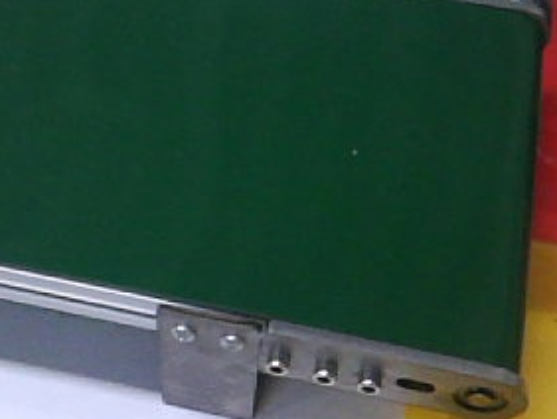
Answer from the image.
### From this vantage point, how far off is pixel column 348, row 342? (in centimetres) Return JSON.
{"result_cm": 29.2}

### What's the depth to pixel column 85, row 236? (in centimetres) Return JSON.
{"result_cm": 30.7}

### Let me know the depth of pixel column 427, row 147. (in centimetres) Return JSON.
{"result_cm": 33.7}

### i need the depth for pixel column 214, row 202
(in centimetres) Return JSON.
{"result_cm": 31.8}

